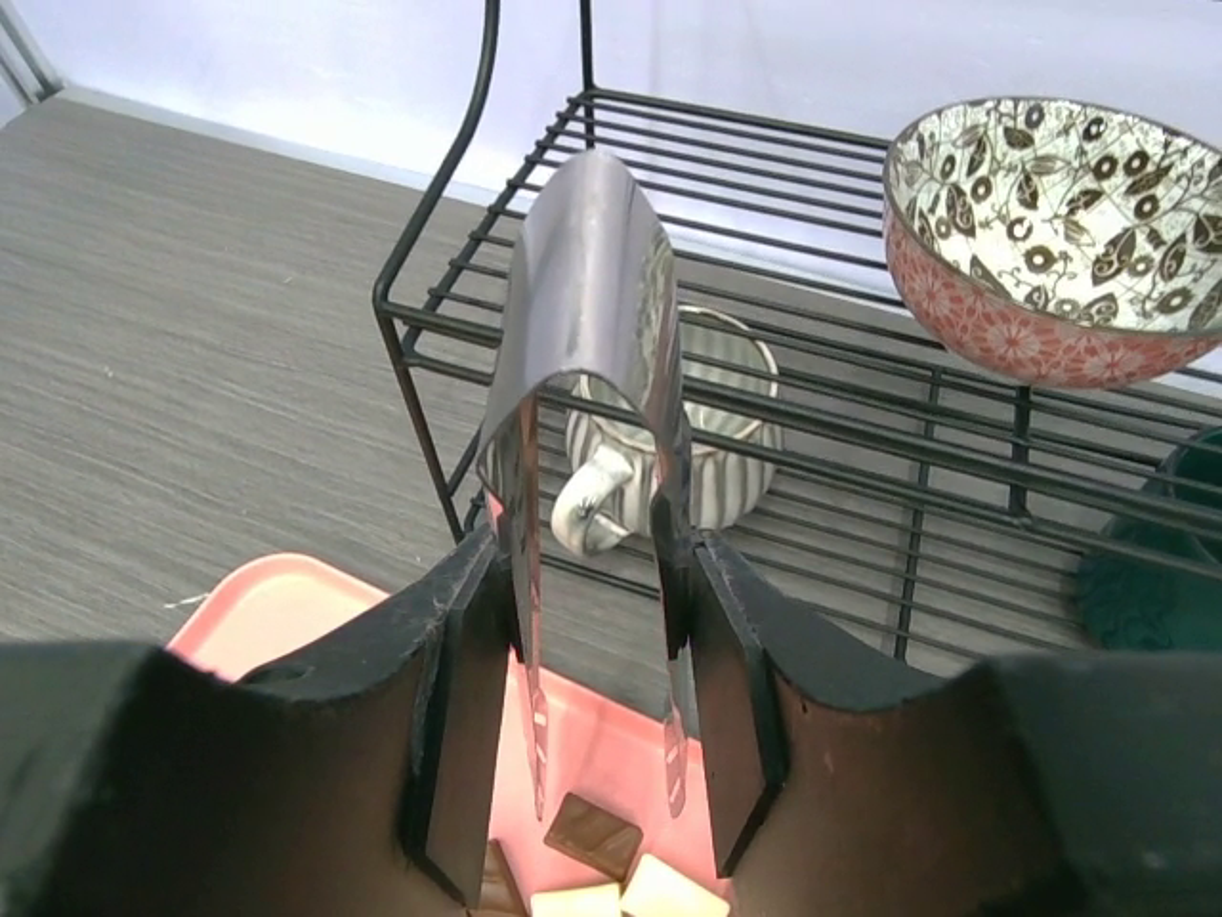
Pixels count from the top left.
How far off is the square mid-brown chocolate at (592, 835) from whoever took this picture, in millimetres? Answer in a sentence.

Relative to the camera, the square mid-brown chocolate at (592, 835) sits at a depth of 287 mm.

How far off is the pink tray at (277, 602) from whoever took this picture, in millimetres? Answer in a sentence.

Relative to the camera, the pink tray at (277, 602) sits at a depth of 356 mm.

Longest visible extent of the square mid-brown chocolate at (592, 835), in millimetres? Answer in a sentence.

The physical length of the square mid-brown chocolate at (592, 835) comes to roughly 34 mm.

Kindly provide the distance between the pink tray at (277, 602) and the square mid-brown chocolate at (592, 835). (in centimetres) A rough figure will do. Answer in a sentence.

The real-world distance between the pink tray at (277, 602) and the square mid-brown chocolate at (592, 835) is approximately 18 cm.

